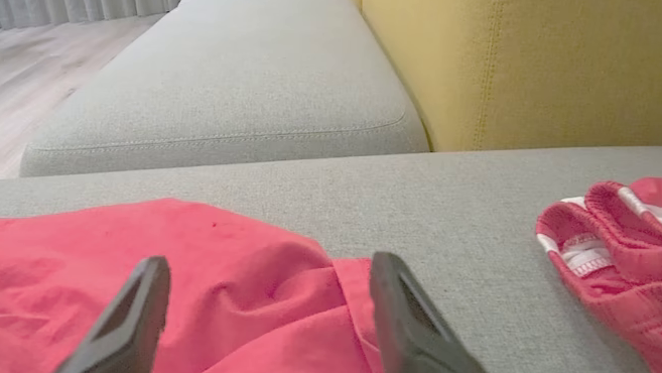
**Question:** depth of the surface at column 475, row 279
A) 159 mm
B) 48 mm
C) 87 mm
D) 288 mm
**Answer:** D

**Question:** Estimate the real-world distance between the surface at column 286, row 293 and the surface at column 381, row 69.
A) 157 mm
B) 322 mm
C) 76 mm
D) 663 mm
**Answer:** D

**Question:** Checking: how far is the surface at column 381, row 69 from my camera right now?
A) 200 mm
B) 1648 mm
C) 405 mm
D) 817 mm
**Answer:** D

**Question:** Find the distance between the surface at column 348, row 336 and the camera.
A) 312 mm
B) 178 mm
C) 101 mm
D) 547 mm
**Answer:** B

